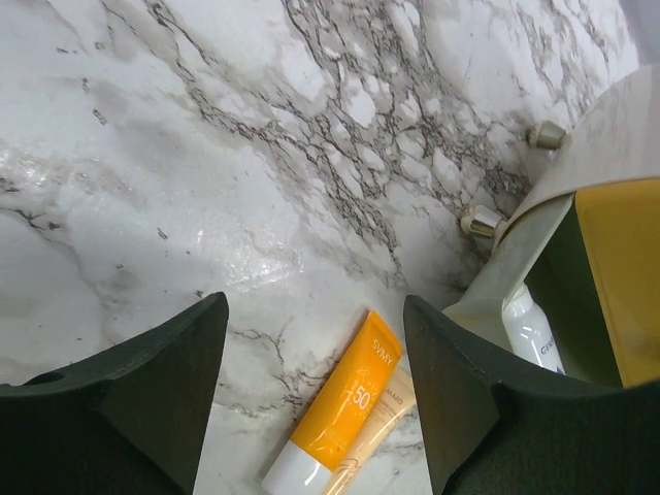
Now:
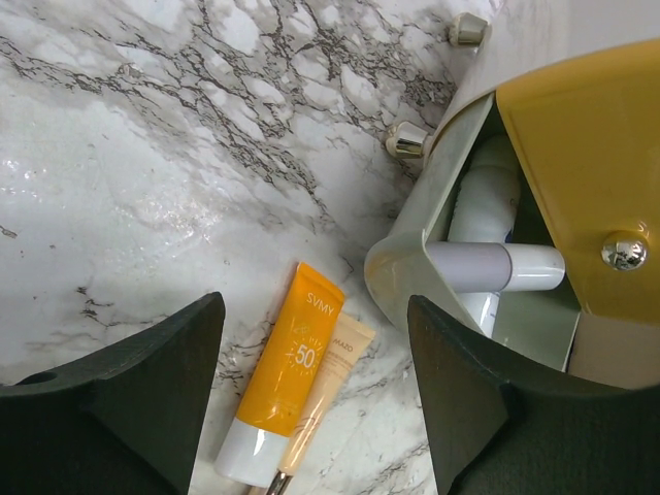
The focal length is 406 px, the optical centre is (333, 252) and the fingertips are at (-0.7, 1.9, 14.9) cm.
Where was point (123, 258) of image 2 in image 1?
[235, 274]
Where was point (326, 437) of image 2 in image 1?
[361, 485]
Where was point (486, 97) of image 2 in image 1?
[564, 197]
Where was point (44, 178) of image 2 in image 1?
[197, 198]
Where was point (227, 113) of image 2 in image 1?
[338, 171]
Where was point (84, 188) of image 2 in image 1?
[222, 210]
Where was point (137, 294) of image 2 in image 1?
[237, 307]
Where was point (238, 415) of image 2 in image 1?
[292, 438]
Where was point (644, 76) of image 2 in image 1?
out of view
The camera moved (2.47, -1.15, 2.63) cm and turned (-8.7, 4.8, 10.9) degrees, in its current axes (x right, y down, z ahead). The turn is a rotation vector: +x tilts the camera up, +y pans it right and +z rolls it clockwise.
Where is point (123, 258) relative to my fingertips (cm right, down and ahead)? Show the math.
Same point in image 1: (235, 274)
Lens distortion: small
With the camera's turn undone = (235, 274) rotated by (8.7, -4.8, -10.9) degrees = (199, 234)
Disparity in x = 199 - 123 = 76 px
Pixels from centre = 199 - 333 = -134 px
Depth = (focal length × move right - pixels from centre × move ahead) / disparity = (406 × 2.47 - (-134) × 2.63) / 76 = (1002.82 - (-352.42)) / 76 = 1355.24 / 76 = 17.8 cm
Right of the camera = (x - centre x) × depth / focal length = (123 - 333) × 17.8 / 406 = -9.2 cm
Down from the camera = (y - centre y) × depth / focal length = (258 - 252) × 17.8 / 406 = 0.3 cm
From the fingertips = (right, down, depth) - fingertips = (-9.2, 0.3, 17.8) - (-0.7, 1.9, 14.9) = (-8.5, -1.6, 2.9) cm
Between the fingers? no
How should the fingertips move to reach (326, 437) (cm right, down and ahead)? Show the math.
Same point in image 1: (361, 485)
Lens distortion: small
With the camera's turn undone = (361, 485) rotated by (8.7, -4.8, -10.9) degrees = (361, 403)
Disparity in x = 361 - 326 = 35 px
Pixels from centre = 361 - 333 = 28 px
Depth = (focal length × move right - pixels from centre × move ahead) / disparity = (406 × 2.47 - 28 × 2.63) / 35 = (1002.82 - 73.64) / 35 = 929.18 / 35 = 26.5 cm
Right of the camera = (x - centre x) × depth / focal length = (326 - 333) × 26.5 / 406 = -0.5 cm
Down from the camera = (y - centre y) × depth / focal length = (437 - 252) × 26.5 / 406 = 12.1 cm
From the fingertips = (right, down, depth) - fingertips = (-0.5, 12.1, 26.5) - (-0.7, 1.9, 14.9) = (0.2, 10.2, 11.6) cm
Between the fingers? no
